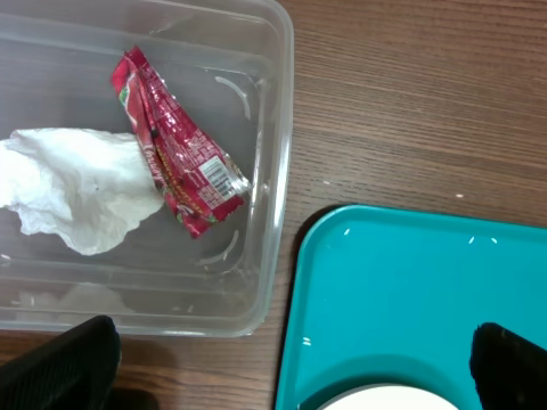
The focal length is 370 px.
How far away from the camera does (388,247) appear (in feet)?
1.019

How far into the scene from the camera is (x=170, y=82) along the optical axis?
29.3 centimetres

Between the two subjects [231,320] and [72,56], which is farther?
[72,56]

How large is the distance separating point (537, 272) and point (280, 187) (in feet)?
0.899

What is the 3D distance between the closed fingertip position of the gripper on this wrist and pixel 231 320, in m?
0.125

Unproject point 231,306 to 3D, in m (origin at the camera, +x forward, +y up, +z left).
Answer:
(0.307, -0.084, 0.034)

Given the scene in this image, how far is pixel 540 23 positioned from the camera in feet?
1.025

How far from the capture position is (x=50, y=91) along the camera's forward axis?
288 mm

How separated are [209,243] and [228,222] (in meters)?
0.023

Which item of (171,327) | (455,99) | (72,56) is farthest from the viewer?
(455,99)

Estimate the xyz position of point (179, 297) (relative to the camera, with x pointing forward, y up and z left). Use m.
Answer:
(0.303, -0.075, 0.075)

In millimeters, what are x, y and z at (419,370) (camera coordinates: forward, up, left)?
(318, -147, -130)

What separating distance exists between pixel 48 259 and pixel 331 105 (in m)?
0.254

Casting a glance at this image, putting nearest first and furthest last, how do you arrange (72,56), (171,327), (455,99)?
(171,327) → (72,56) → (455,99)

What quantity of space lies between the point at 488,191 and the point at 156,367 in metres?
0.321

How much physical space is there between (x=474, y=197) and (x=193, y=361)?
11.00 inches

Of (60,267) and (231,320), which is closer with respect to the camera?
(231,320)

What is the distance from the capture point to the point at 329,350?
31.2 cm

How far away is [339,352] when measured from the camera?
312 millimetres

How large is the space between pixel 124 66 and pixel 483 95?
0.293 meters

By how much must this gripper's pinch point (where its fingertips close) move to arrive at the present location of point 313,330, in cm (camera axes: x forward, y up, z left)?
(21.5, -7.2, -2.9)

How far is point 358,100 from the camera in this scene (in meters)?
0.306

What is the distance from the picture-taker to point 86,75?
11.36 inches

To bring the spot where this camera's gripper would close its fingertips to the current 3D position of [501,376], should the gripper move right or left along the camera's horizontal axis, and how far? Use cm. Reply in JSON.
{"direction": "right", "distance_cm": 4.6}

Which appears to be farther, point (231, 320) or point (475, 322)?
point (475, 322)

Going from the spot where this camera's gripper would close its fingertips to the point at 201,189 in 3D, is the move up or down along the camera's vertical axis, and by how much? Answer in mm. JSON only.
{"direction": "up", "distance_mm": 45}

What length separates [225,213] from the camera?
0.286 meters
